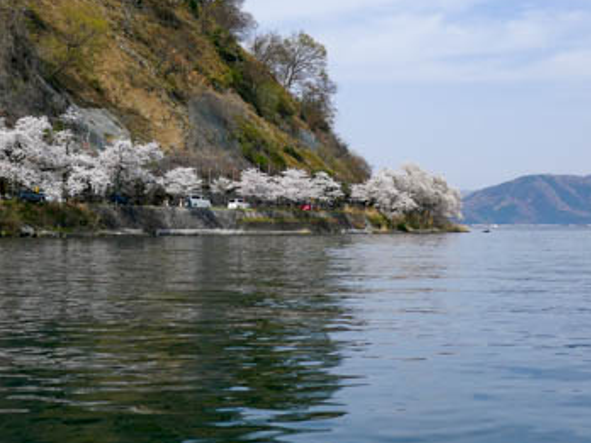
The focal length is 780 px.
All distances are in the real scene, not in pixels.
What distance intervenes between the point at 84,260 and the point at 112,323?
103ft

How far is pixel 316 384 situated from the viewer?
1431cm

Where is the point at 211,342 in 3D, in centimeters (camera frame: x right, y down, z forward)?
(-205, 296, 1924)

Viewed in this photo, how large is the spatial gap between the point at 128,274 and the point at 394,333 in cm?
2303

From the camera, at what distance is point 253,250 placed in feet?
244

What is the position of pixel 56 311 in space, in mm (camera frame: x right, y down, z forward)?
(-7552, 2868, 25183)

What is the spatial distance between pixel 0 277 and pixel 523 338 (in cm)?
2689

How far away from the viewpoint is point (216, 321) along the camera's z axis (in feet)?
75.9

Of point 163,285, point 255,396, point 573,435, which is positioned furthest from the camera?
point 163,285

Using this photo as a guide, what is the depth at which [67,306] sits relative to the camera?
26581 millimetres

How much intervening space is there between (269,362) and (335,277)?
24980 mm

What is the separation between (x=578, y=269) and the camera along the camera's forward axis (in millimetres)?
54263

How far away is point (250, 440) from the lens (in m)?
10.4

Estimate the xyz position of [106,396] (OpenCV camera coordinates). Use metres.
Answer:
(-3.15, 2.92, 13.14)

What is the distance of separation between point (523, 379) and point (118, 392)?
767cm

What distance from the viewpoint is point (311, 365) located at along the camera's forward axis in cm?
1623

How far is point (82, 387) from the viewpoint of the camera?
13819 millimetres

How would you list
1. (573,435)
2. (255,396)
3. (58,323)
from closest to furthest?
1. (573,435)
2. (255,396)
3. (58,323)

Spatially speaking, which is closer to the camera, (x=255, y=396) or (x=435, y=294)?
(x=255, y=396)

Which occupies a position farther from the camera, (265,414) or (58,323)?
(58,323)

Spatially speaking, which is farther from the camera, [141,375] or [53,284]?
[53,284]

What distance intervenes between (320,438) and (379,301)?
1940 centimetres

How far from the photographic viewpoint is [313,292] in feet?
107
